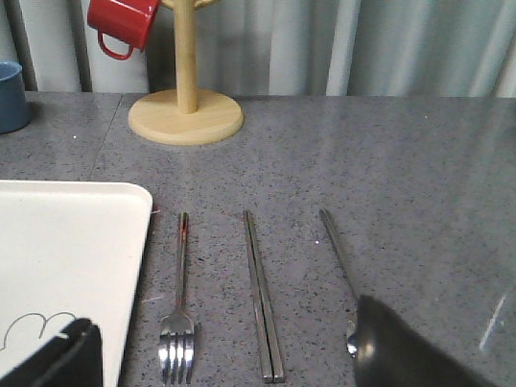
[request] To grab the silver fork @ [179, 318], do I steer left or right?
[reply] left
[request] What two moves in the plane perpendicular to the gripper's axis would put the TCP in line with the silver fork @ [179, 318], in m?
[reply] left by 0.035m, down by 0.114m
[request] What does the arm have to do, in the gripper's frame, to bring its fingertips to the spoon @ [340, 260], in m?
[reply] right by 0.096m, down by 0.103m, forward by 0.267m
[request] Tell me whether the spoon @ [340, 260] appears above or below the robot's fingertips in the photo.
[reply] above
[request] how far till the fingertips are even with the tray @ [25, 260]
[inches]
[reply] roughly 10.2in
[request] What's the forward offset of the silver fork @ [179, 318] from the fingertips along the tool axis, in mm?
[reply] roughly 194mm
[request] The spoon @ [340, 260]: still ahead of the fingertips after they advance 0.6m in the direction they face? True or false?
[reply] false
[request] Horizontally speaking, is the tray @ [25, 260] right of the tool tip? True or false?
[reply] false
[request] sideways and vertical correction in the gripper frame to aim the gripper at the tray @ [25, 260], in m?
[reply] left by 0.168m, down by 0.099m
